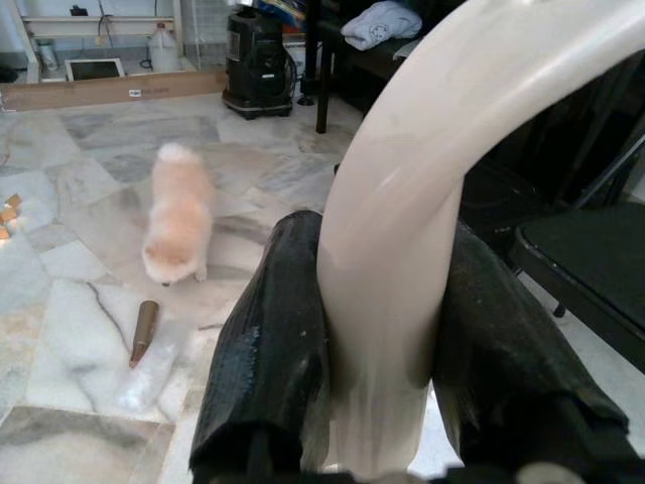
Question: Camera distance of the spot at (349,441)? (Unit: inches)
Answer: Approximately 3.2 in.

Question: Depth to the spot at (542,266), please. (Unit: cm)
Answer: Approximately 61.1 cm.

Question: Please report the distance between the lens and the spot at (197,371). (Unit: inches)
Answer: Approximately 32.5 in.

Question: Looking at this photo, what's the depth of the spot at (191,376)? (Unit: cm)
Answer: Approximately 81.6 cm.

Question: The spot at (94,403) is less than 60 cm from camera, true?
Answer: No.

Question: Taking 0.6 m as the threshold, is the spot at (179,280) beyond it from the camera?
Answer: Yes.

